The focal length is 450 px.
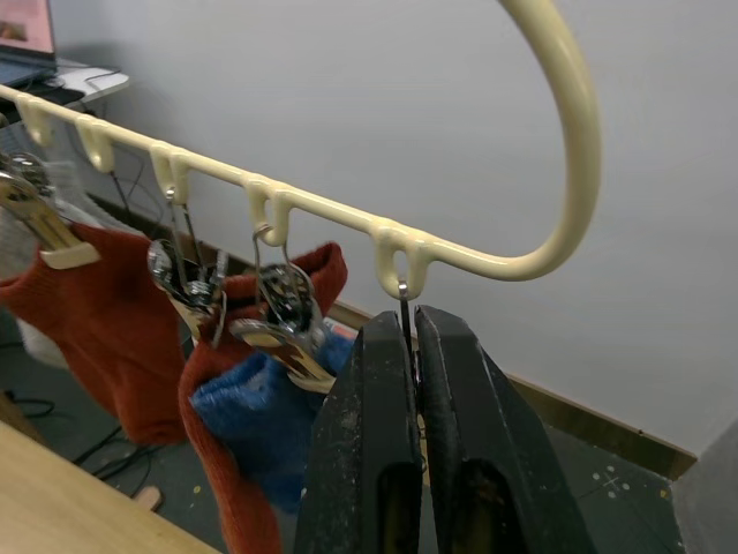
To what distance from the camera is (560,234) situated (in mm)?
92

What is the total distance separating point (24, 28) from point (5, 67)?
0.095 m

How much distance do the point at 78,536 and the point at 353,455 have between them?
311 mm

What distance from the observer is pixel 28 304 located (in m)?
0.197

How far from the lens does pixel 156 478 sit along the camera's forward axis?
3.079ft

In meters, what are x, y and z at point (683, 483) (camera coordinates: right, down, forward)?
(0.663, 0.442, 0.938)

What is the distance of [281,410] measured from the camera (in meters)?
0.131

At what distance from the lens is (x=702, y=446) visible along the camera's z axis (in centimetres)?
91.4

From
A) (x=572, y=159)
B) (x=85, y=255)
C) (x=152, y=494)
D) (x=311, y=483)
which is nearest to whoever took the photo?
(x=311, y=483)

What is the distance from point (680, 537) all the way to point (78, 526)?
109.6cm

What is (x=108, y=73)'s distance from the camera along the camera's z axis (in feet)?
3.162

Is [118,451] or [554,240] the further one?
[118,451]

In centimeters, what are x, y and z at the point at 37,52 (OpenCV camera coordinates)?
(-72.2, -48.1, 96.1)

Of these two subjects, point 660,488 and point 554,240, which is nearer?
point 554,240

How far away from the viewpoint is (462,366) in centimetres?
7.5

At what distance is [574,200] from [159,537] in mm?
317

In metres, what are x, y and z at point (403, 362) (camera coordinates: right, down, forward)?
(0.006, 0.015, 0.077)

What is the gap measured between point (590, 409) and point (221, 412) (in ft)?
3.508

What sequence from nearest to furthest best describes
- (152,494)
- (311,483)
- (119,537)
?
(311,483), (119,537), (152,494)

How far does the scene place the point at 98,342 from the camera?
219 millimetres

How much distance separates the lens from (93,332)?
21.3 centimetres

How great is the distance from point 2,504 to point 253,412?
0.275 m

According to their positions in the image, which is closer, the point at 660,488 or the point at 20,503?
the point at 20,503
